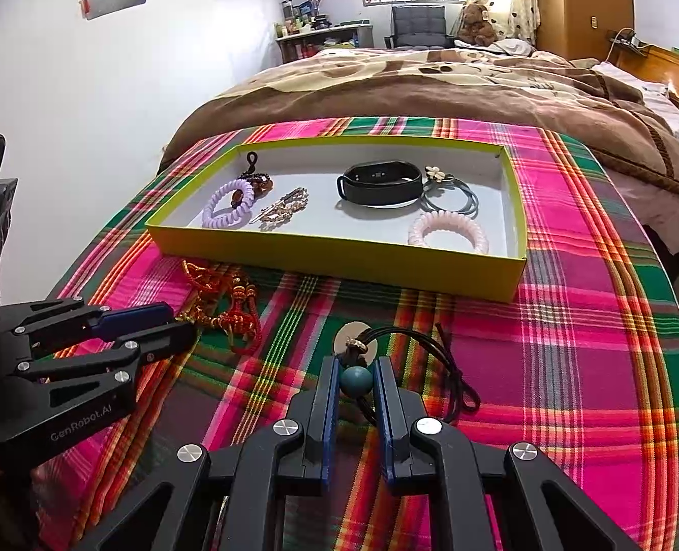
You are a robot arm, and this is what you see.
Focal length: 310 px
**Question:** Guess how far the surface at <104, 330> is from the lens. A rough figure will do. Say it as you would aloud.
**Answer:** fifteen centimetres

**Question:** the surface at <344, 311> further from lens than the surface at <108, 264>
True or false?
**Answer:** false

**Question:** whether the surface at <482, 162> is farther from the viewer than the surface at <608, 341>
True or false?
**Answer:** true

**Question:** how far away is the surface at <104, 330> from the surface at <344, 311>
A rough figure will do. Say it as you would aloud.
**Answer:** fifteen centimetres

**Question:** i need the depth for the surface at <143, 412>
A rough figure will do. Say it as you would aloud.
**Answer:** fourteen centimetres

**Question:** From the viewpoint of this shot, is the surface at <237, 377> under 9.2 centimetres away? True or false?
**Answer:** false

